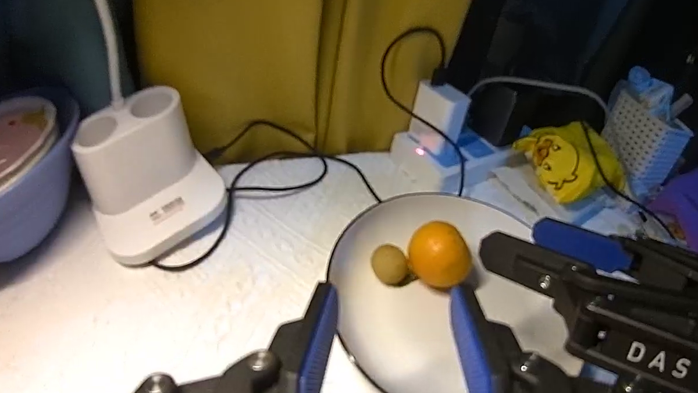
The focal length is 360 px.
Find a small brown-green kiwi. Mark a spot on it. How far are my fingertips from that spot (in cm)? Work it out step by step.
Where the fingertips would meet: pixel (390, 298), depth ≈ 13.1 cm
Small brown-green kiwi: pixel (388, 261), depth ≈ 22.0 cm
Forward = object depth − fingertip depth = 22.0 − 13.1 = 8.9 cm
Right of the fingertips ≈ -0.1 cm
Down from the fingertips ≈ 0.0 cm
Total distance = √(forward² + right² + down²) = √(8.9² + (-0.1)² + 0.0²) = 8.9 cm
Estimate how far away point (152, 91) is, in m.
0.211
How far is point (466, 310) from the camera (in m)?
0.102
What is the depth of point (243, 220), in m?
0.251
